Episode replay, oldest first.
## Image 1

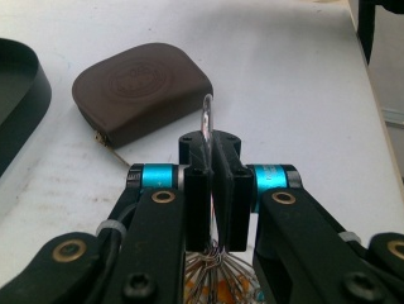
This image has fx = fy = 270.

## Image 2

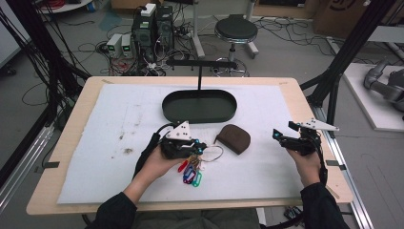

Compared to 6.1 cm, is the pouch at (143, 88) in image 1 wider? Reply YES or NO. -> YES.
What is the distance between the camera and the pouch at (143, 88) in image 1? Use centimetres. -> ~22.1 cm.
